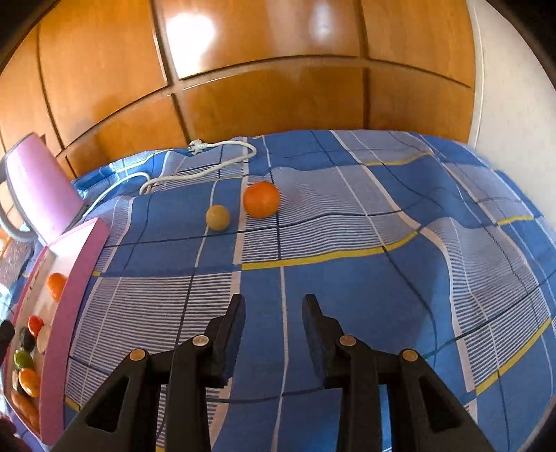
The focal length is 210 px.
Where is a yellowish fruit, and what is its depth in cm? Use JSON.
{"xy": [217, 217], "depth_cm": 21.1}
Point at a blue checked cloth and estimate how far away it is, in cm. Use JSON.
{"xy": [347, 278], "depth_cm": 15.8}
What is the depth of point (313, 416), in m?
0.091
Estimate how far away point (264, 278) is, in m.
0.170
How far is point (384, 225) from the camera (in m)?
0.191
